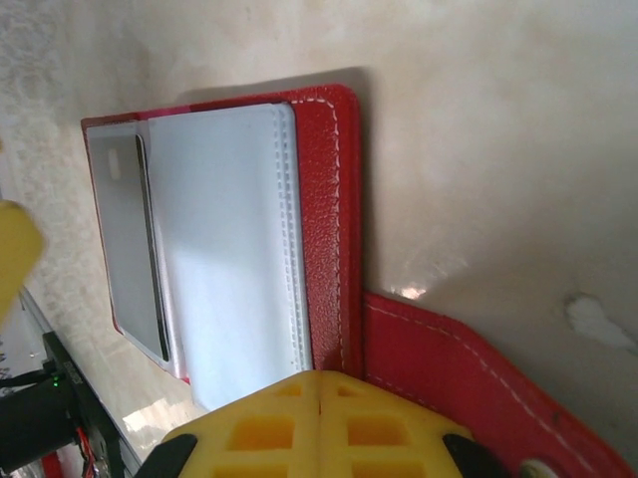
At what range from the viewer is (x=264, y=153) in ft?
0.274

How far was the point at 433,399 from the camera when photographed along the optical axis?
0.073m

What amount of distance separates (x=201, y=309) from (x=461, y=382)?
7.9cm

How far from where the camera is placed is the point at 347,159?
0.240ft

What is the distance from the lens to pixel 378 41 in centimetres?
6.9

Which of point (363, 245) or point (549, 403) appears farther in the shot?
point (363, 245)

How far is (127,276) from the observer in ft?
0.533

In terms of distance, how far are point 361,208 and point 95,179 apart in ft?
0.456

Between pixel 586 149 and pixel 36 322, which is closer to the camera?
pixel 586 149

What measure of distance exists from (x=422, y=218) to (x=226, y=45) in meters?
0.069

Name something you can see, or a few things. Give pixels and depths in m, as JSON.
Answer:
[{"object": "dark card", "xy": [151, 259], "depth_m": 0.140}]

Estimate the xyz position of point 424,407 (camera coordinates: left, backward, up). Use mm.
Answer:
(-20, -74, -31)

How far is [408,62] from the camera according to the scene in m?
0.066

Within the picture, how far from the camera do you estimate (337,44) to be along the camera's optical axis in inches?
2.96

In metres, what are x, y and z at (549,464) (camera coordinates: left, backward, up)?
(-0.034, -0.058, -0.033)

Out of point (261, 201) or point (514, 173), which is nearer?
point (514, 173)

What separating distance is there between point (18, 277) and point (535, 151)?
0.116 meters

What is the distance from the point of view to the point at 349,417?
0.228 feet
